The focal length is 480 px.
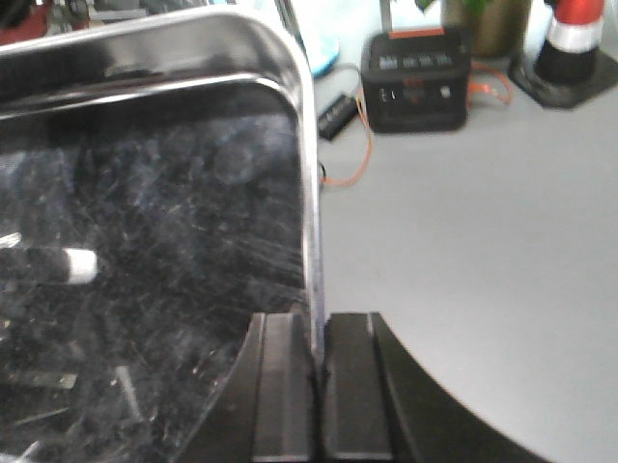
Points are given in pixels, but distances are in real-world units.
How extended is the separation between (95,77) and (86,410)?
141 millimetres

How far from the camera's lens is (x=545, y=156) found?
1336 millimetres

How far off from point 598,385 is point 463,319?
12.21 inches

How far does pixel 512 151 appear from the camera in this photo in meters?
1.378

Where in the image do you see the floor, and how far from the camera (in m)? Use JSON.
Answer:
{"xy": [483, 241], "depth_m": 1.233}

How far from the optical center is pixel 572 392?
3.320 ft

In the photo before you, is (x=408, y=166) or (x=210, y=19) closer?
(x=210, y=19)

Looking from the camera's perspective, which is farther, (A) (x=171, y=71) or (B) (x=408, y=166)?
(B) (x=408, y=166)

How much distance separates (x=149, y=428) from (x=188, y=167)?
0.348ft

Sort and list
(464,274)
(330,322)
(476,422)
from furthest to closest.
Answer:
(464,274)
(330,322)
(476,422)

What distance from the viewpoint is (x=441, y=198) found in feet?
4.342

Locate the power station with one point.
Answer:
[415,93]

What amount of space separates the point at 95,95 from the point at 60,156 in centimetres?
3.4

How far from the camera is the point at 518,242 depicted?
122.9 centimetres

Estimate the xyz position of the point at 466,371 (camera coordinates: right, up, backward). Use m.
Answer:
(0.383, -0.376, -1.161)

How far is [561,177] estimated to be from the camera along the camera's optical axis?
50.74 inches

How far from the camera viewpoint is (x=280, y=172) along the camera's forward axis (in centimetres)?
19.5

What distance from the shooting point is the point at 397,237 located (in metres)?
1.311

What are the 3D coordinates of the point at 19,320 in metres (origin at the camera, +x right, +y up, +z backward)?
(-0.129, -0.046, -0.214)
